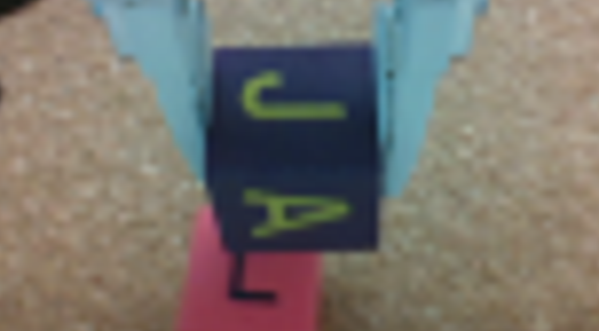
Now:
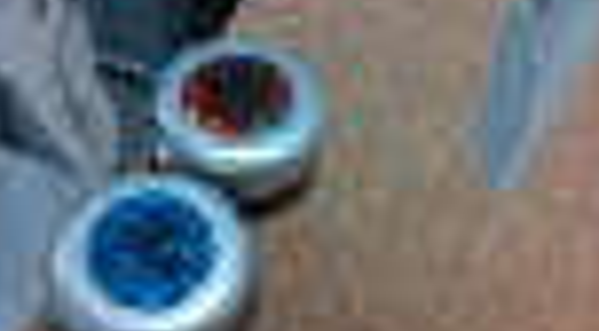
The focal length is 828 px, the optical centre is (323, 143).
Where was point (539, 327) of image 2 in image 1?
hidden
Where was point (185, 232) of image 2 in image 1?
out of view
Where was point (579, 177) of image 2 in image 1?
out of view
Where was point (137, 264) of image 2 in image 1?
out of view
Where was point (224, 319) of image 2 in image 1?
out of view
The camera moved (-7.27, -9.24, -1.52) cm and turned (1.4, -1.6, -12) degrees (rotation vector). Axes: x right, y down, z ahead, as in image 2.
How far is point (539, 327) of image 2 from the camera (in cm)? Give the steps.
In image 1: hidden, so can't triangulate
Depth by eye ~ 31.6 cm
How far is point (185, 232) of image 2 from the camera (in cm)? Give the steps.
In image 1: out of view, so can't triangulate
Depth by eye ~ 27.8 cm
